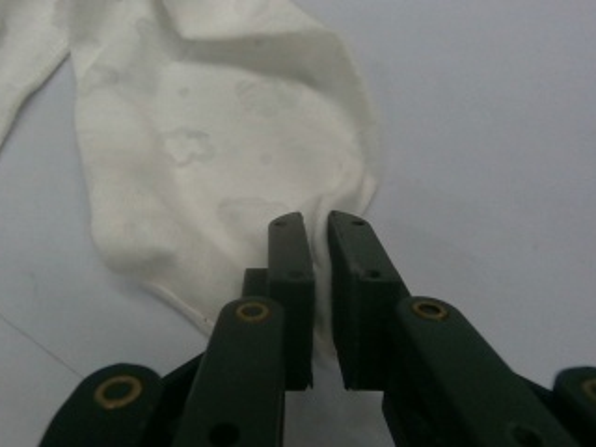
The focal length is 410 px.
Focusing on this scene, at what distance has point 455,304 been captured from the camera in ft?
0.37

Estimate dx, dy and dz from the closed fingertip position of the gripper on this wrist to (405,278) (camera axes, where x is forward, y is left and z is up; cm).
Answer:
(0.2, -2.6, -0.9)

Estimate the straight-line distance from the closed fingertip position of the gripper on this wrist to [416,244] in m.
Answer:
0.03

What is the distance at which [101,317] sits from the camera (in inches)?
4.37

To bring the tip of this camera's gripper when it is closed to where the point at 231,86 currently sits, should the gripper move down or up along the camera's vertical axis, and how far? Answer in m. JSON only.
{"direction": "up", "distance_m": 0.046}

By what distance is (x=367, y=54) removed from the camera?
139mm

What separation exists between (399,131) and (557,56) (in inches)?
2.43

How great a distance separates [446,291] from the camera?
11.3cm

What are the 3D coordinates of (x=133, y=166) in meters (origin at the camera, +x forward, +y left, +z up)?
(0.100, 0.042, 0.014)

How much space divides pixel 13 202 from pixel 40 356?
50 millimetres

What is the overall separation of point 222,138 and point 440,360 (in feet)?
0.25

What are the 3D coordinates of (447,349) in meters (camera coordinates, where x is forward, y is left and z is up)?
(0.062, -0.023, -0.019)

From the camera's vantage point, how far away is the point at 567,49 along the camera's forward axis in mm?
140

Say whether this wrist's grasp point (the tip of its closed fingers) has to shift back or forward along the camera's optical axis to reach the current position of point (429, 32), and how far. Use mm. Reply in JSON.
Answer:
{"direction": "forward", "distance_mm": 30}

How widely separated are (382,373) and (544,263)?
0.07 meters

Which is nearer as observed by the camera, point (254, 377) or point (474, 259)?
point (254, 377)

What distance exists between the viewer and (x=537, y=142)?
0.423 feet

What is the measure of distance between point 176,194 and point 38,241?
2.11 inches

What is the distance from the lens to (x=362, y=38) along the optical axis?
0.465 feet

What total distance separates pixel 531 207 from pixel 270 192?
7.8 centimetres

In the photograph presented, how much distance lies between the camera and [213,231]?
0.10m

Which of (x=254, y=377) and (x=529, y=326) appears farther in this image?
(x=529, y=326)

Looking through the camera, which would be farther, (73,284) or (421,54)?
(421,54)

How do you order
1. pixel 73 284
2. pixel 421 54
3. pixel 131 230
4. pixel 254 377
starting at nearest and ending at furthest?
pixel 254 377 < pixel 131 230 < pixel 73 284 < pixel 421 54

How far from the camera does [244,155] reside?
10.5cm

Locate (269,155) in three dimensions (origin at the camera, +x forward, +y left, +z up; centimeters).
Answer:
(10.5, 0.8, 1.8)

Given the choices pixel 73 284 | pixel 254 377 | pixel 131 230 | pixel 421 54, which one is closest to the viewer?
pixel 254 377
